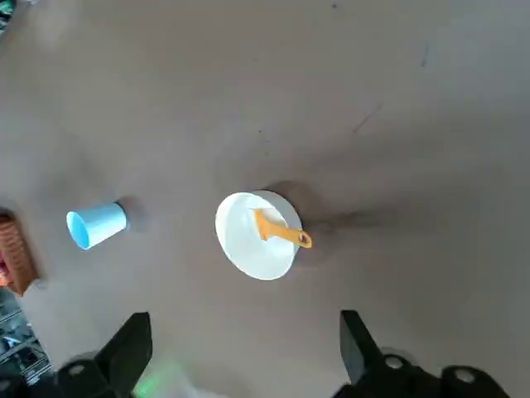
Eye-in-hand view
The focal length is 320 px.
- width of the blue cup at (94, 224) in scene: 6.4 centimeters
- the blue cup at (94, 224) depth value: 57.6 centimeters
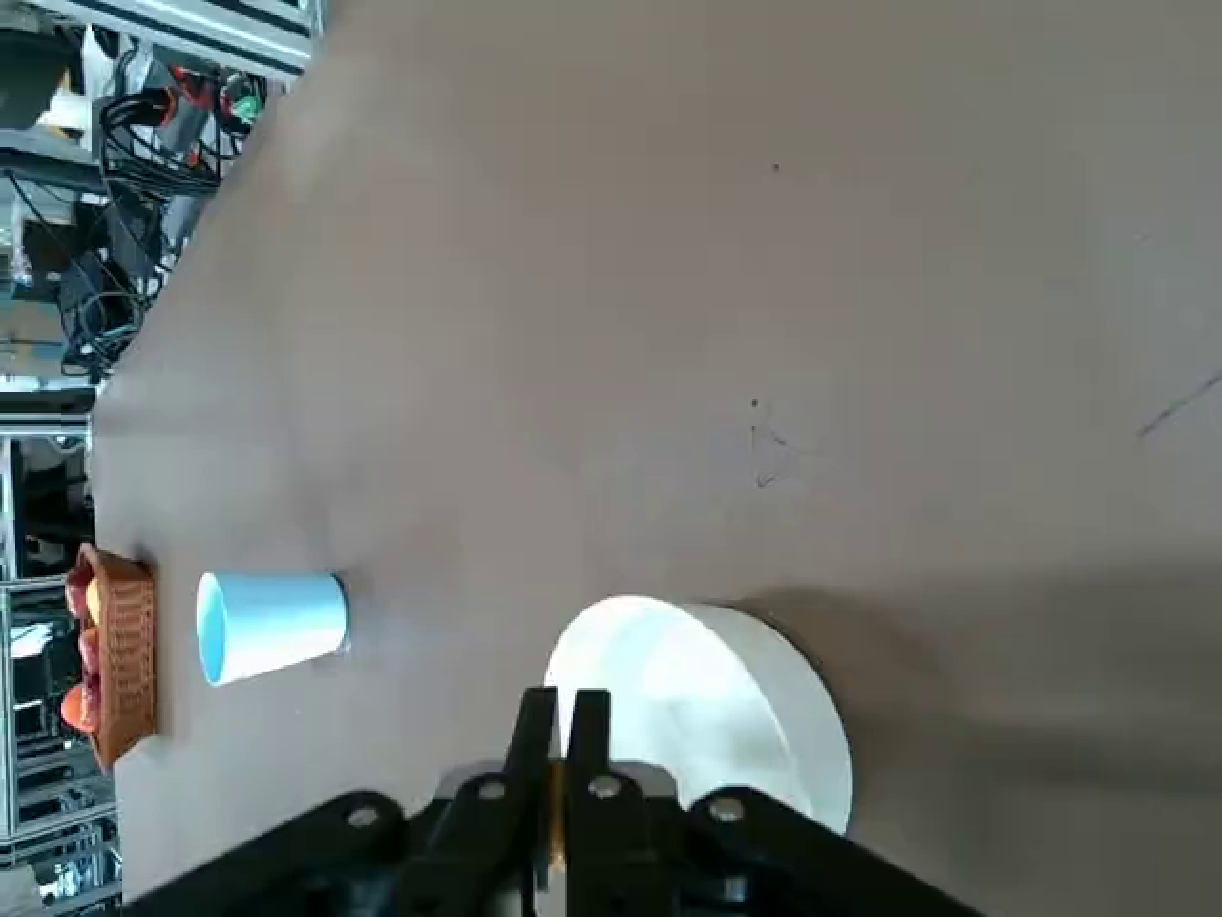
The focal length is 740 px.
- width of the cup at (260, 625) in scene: 6.2 centimeters
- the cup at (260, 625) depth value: 47.9 centimeters
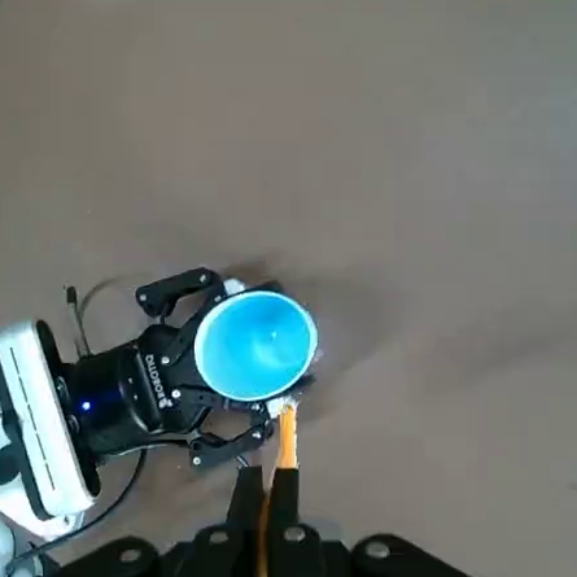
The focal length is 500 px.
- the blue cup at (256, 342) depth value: 37.8 centimeters
